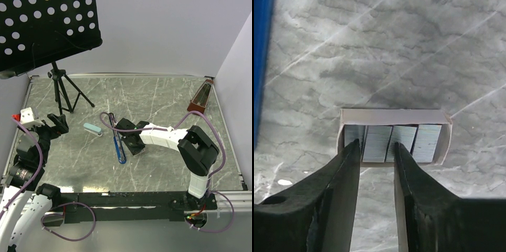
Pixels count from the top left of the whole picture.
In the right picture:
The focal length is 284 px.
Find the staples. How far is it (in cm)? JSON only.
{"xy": [378, 142], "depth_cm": 15.2}
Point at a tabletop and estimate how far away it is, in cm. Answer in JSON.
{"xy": [474, 28], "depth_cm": 13.1}
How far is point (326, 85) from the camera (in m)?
0.138
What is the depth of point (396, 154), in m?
0.133
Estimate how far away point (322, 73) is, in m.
0.134
